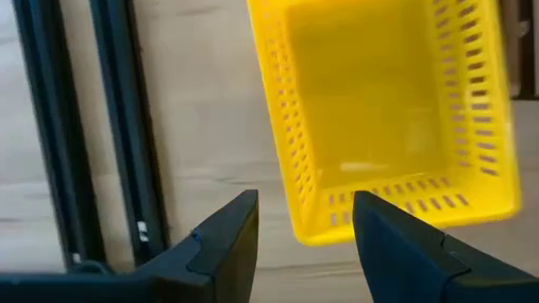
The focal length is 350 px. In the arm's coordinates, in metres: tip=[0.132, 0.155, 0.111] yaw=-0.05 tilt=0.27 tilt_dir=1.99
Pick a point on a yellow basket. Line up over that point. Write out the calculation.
Yellow basket: at (376, 27)
Spot straight below the gripper: (320, 156)
Offset right in the image ≈ 0.036 m
Offset up in the image ≈ 0.084 m
Image right, in the arm's axes = (cos(yaw), sin(yaw)) = (cos(-0.05), sin(-0.05)) = (0.999, -0.050)
Image up, in the arm's axes = (-sin(yaw), cos(yaw)) = (0.050, 0.999)
Move = offset right · image right + offset up · image up = 0.036 · (0.999, -0.050) + 0.084 · (0.050, 0.999) = (0.040, 0.082) m
Goal = tip + move = (0.132, 0.155) + (0.040, 0.082) = (0.172, 0.237) m
Length of the move = √(0.040² + 0.082²) = 0.091 m
Already lined up (within 0.02 m)? 0.091 ≥ 0.02, so no
